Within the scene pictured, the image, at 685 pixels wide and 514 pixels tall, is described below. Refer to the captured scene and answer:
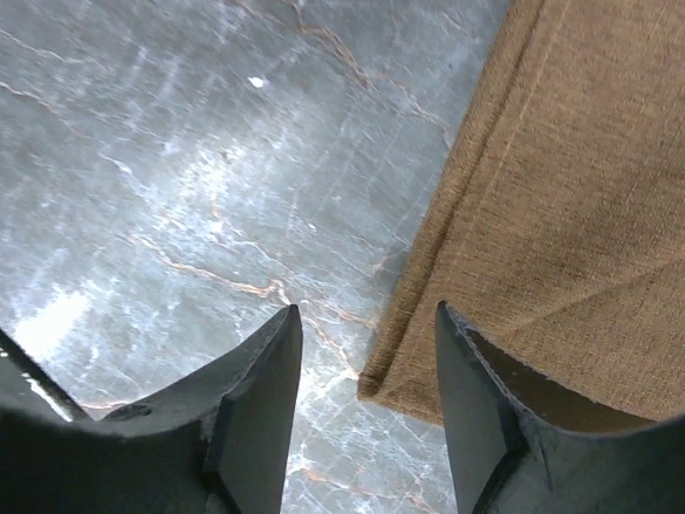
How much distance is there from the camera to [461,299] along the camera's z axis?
199 millimetres

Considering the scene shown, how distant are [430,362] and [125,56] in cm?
16.7

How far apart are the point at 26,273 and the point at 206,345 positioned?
0.08 metres

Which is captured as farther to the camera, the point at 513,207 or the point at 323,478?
the point at 323,478

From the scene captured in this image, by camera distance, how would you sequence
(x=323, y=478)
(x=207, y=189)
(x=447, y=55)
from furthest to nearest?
1. (x=323, y=478)
2. (x=207, y=189)
3. (x=447, y=55)

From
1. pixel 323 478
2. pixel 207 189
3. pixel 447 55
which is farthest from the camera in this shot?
pixel 323 478

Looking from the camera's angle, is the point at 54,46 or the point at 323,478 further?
the point at 323,478

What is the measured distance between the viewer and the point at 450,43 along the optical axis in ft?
0.59

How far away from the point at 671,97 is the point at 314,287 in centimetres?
15.0

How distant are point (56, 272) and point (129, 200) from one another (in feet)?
0.16

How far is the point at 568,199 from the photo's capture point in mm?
183

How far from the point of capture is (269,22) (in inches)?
7.40

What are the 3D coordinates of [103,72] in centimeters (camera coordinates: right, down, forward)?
(-9.2, -7.1, 20.1)

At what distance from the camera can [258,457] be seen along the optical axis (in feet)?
0.30

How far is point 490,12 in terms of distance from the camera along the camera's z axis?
177mm

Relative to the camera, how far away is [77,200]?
0.21 metres

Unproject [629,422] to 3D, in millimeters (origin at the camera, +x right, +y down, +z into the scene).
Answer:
(40, 23, 68)

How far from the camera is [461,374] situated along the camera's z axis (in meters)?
0.10

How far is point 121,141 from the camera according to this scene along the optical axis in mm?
206

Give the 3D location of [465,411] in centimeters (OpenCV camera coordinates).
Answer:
(2.5, 3.1, 9.9)

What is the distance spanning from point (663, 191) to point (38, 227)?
25.0cm

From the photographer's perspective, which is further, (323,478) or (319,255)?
(323,478)

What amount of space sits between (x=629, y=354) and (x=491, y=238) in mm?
73
